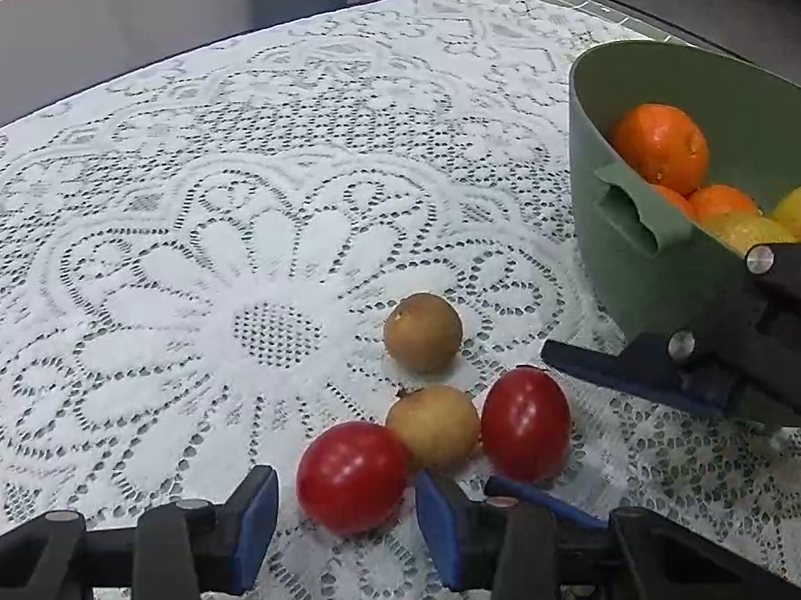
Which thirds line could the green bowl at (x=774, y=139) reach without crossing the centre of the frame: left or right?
Right.
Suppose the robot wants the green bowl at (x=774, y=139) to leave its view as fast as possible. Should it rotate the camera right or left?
Left.
